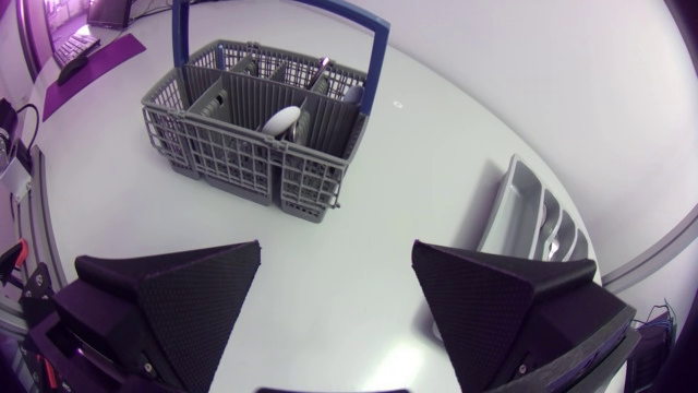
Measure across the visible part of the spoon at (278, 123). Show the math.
Actual span ≈ 3.3 cm
Opposite edges: (267, 135), (296, 106)
Apparent span = √((296 − 267)² + (135 − 106)²) = 41 px
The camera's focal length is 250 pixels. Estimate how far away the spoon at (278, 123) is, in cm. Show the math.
Distance = focal length × actual span / apparent span = 250 × 3.3 / 41 = 20.1 cm
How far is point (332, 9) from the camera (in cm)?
15.2
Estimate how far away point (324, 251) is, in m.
0.266
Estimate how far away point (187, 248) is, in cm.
22.8
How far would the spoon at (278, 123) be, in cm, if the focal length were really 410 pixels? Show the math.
Distance = focal length × actual span / apparent span = 410 × 3.3 / 41 = 33.0 cm
